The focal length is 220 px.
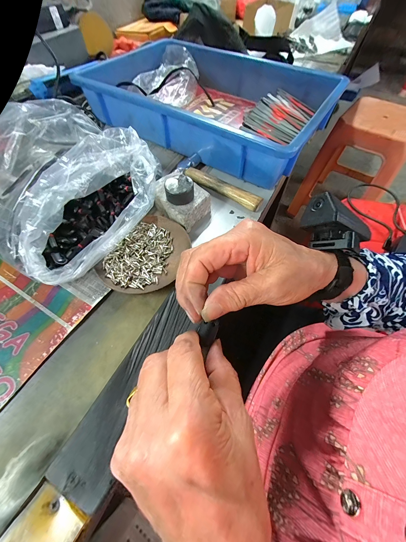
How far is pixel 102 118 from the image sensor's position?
44.5cm

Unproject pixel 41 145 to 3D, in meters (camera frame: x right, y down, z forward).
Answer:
(-0.279, -0.217, 0.386)

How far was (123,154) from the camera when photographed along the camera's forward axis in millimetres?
318

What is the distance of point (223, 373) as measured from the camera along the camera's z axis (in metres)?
0.144

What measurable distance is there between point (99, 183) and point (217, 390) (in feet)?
0.984

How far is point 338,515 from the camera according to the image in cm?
14.2

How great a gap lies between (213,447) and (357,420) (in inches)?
5.24

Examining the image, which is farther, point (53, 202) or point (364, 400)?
point (53, 202)

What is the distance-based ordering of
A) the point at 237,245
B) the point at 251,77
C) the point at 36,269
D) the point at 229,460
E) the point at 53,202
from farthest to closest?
the point at 251,77 > the point at 53,202 > the point at 36,269 > the point at 237,245 > the point at 229,460

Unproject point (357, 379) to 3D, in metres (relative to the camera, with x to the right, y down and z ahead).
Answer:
(0.128, 0.089, 0.185)

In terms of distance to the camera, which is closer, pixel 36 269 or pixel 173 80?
pixel 36 269

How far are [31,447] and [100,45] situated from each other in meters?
0.761

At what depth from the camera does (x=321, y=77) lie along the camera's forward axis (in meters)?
0.429

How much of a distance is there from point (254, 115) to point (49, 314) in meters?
0.459

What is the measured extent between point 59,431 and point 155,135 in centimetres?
43.8

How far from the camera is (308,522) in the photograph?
6.22 inches

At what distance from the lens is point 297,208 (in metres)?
1.193

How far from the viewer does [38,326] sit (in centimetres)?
23.7

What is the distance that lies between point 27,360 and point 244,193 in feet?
1.069

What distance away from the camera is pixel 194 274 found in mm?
157

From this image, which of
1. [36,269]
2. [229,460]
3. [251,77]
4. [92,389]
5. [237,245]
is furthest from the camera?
[251,77]

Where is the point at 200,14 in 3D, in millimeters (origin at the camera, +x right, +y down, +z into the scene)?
(-5, -585, 512)

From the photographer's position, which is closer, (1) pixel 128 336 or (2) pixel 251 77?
(1) pixel 128 336
